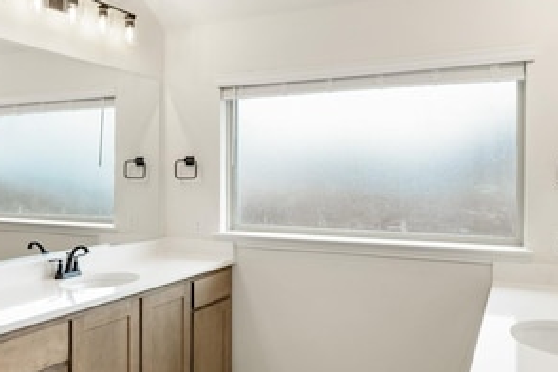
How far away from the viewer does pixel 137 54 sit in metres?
3.29

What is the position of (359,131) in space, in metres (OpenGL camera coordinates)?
(0.50, 0.34, -3.11)

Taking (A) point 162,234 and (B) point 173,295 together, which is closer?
(B) point 173,295

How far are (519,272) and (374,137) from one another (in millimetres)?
1070

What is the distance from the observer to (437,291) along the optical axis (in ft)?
9.18

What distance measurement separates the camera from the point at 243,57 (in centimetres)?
323

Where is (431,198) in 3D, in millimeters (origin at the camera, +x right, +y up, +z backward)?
(879, -63, -2944)

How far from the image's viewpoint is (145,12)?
130 inches

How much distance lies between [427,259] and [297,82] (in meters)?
1.29

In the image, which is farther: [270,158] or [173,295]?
[270,158]

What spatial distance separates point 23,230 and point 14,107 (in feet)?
2.18

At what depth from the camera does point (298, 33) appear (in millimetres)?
3076

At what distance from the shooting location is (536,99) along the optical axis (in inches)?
101

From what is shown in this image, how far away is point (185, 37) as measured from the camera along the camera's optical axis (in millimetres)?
3410

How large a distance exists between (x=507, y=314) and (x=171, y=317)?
168cm

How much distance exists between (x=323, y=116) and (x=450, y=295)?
1274 millimetres

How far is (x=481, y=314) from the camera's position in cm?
273

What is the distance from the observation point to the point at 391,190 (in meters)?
3.04

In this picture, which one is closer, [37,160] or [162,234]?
[37,160]

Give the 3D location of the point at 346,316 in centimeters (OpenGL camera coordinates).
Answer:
(39, -75, -302)

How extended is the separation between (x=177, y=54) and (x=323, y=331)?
80.2 inches
